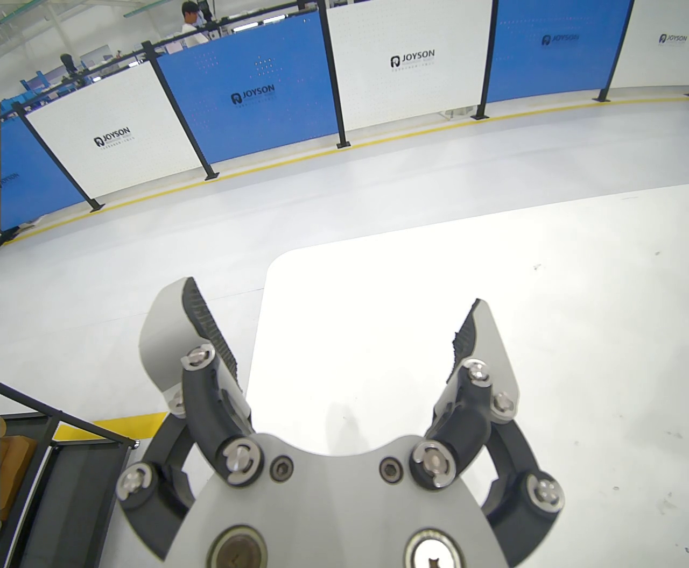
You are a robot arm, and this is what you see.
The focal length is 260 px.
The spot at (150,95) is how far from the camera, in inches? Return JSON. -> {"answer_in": 83.1}
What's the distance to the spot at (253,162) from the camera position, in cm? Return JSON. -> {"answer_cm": 267.5}
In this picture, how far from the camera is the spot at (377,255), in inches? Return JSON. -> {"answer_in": 16.0}
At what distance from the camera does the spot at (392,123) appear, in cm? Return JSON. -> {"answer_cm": 263.6}
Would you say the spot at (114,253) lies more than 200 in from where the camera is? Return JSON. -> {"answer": false}
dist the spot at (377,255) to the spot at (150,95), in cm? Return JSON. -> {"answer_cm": 291.0}
